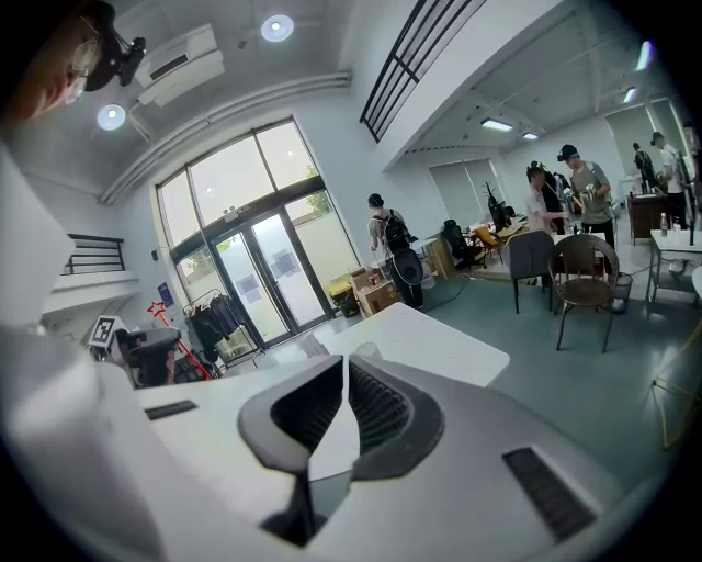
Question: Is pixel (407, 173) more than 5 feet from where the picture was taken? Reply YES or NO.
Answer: YES.

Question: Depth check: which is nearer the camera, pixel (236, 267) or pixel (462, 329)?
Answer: Pixel (462, 329) is in front.

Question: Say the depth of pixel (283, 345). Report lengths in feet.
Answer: Its depth is about 10.0 feet.

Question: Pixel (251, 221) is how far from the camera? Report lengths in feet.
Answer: It's 9.5 feet away.

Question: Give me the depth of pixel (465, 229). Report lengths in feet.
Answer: It's 12.3 feet away.

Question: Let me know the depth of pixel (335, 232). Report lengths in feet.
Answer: 10.8 feet.

